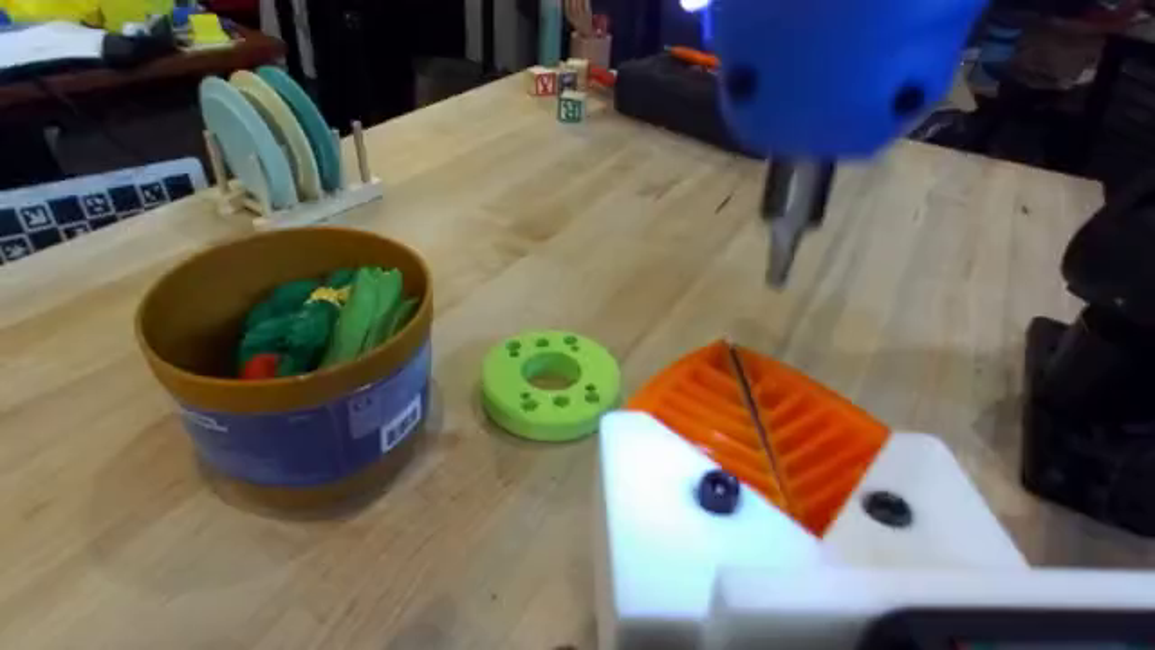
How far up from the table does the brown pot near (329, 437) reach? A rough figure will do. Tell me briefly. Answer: It's 98 millimeters tall.
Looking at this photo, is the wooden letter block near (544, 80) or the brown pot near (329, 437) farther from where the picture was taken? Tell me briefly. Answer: The wooden letter block is the farther one.
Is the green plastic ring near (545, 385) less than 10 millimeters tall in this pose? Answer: no
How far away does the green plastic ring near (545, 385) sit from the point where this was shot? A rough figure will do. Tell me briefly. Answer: 422 millimeters.
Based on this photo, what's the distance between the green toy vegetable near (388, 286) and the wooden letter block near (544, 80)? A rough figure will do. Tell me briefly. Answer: My estimate is 651 millimeters.
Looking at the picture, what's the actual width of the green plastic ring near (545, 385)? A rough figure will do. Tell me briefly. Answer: 83 millimeters wide.
